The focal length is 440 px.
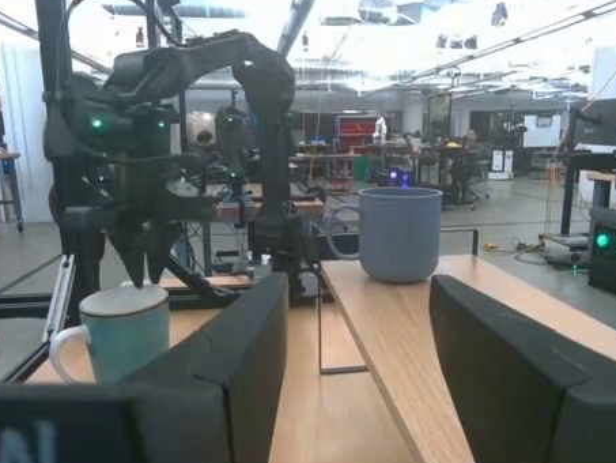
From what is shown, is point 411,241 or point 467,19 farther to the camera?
point 467,19

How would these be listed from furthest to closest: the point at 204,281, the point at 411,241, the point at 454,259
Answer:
the point at 204,281 → the point at 454,259 → the point at 411,241

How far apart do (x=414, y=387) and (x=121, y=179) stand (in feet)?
1.284

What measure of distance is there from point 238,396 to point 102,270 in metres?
0.884

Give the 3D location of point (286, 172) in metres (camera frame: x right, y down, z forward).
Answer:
(-0.037, -0.101, 0.751)

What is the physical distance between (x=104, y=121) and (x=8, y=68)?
18.148ft

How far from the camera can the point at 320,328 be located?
0.672 m

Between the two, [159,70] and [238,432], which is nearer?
[238,432]

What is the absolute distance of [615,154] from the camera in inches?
156.51

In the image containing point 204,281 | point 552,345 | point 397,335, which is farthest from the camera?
point 204,281

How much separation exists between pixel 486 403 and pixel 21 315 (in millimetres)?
869

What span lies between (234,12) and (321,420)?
203.84 inches

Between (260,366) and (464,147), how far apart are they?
19.381 ft

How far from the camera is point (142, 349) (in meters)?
0.489

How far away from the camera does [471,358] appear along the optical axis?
8.3 cm

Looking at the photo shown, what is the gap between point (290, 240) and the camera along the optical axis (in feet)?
2.555

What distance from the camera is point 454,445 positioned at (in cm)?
21.6

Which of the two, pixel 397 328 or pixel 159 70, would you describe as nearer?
pixel 397 328

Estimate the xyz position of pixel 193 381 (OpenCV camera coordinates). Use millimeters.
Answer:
(-16, 21, 60)

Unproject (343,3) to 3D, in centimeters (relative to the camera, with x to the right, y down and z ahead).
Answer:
(41.7, -267.6, 513.7)

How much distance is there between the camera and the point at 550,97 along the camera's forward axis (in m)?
5.667

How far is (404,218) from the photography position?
1.449ft

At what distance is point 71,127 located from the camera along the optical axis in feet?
1.460
